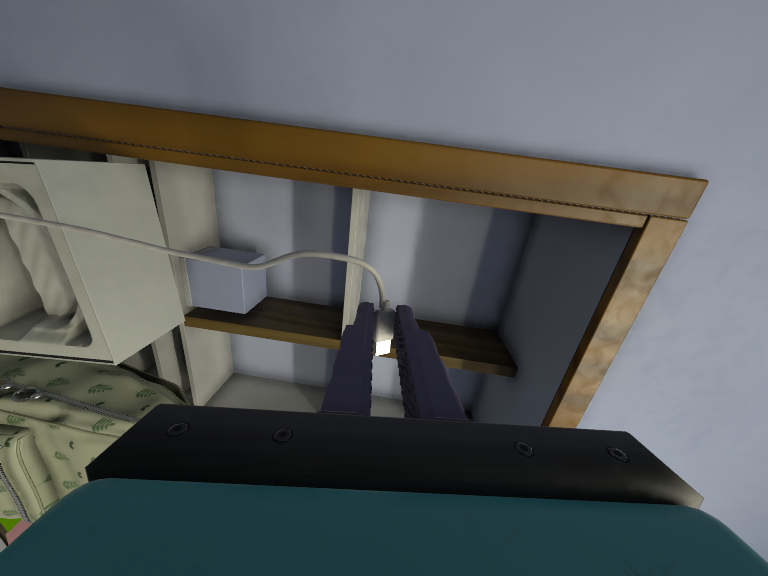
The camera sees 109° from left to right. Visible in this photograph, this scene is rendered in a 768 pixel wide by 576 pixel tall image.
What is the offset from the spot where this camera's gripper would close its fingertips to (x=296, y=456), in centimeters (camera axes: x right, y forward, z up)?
(-1.9, -14.7, -1.4)

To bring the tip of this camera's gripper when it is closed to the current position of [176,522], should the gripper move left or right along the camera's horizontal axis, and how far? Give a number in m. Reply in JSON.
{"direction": "left", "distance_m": 0.034}

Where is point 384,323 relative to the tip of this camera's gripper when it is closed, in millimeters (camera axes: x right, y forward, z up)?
(0, -10, -2)

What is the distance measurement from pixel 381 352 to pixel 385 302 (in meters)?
0.040

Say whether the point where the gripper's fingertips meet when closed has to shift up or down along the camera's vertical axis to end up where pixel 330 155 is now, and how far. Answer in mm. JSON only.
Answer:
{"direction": "up", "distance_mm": 165}

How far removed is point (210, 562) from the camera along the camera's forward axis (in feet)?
0.133

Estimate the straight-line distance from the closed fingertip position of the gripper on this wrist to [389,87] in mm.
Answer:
237

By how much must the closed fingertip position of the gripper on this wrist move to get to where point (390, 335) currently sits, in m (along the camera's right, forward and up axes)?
(0.005, -0.004, -0.012)

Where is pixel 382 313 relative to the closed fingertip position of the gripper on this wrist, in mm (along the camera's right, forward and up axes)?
(-1, -13, 5)

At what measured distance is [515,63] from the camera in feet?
0.864

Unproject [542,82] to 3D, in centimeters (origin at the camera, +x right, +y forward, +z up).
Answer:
(15.4, 26.7, 19.9)

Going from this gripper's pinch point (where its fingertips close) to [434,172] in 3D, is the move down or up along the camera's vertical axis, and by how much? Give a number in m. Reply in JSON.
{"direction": "up", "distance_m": 0.145}

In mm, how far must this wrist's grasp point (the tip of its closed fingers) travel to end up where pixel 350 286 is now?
287

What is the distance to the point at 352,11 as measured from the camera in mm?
259

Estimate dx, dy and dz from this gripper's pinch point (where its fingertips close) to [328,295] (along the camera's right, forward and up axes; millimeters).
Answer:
(-130, 441, 5)

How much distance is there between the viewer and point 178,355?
2.108 ft

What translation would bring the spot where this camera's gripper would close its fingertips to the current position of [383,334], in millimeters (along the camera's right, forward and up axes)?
(0, -8, -11)

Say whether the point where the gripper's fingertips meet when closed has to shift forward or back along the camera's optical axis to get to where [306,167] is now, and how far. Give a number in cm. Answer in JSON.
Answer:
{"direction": "forward", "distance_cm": 9.6}

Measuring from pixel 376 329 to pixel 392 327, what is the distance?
1.3 cm

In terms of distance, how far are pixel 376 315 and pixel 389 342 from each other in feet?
0.087
